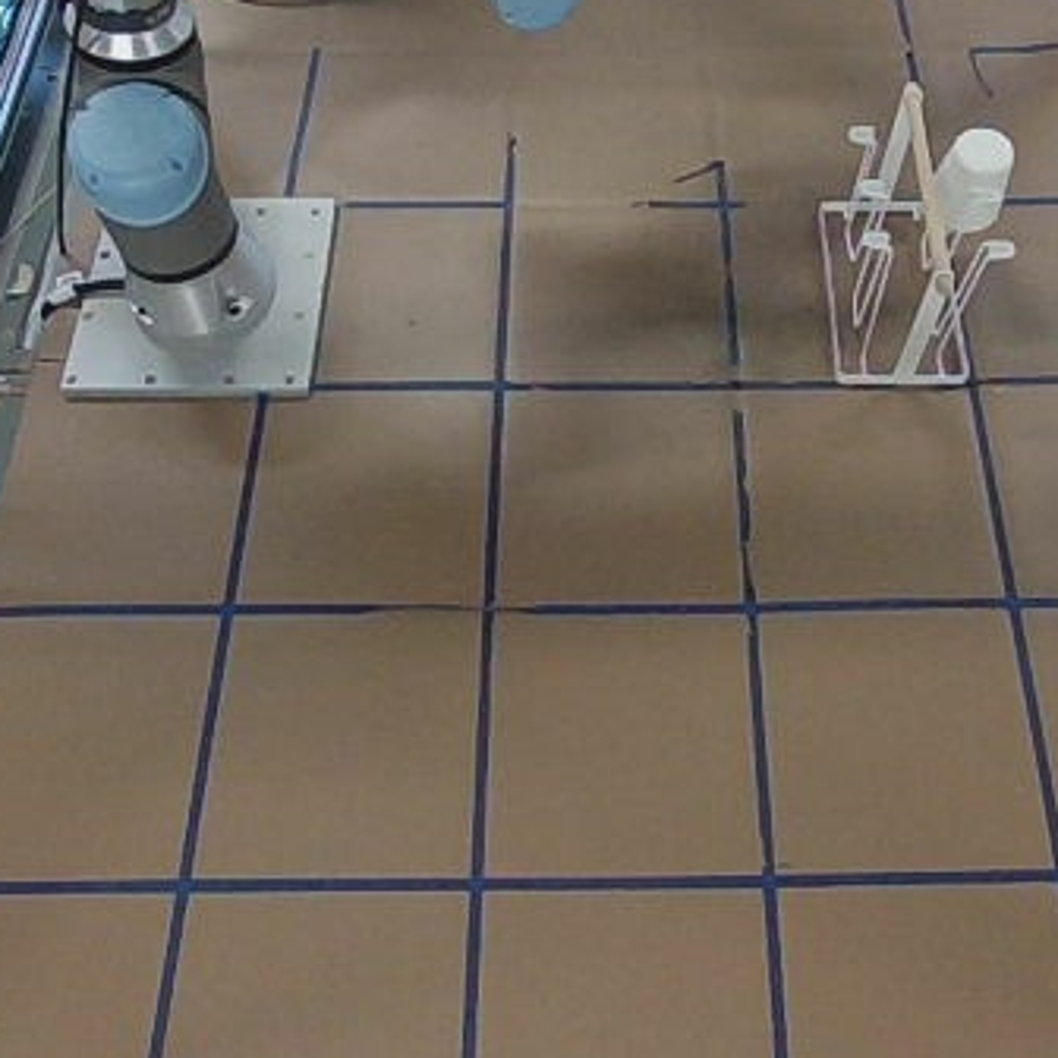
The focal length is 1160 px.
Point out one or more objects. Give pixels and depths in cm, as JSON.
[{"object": "white ikea cup", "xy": [974, 177], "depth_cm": 112.0}, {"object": "white wire cup rack", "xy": [898, 284], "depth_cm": 123.7}]
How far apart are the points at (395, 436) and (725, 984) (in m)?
0.58
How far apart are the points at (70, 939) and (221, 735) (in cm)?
18.9
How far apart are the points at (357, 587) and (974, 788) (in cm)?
57.2
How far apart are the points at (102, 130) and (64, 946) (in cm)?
68.7
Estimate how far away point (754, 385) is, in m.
1.18
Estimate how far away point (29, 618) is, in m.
1.06
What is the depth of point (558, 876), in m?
0.95
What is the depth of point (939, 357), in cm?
118.7
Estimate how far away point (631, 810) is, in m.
0.98
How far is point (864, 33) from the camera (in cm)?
143.2
